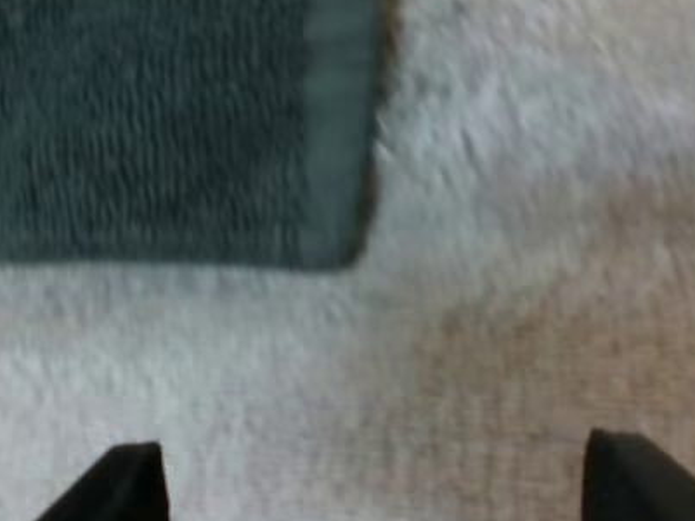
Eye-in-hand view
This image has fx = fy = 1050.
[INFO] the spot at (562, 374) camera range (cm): 19.2
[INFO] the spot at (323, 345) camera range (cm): 20.5
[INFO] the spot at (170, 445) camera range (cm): 21.7
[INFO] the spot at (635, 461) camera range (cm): 10.9
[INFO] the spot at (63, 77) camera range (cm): 21.4
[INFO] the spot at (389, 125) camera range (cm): 19.8
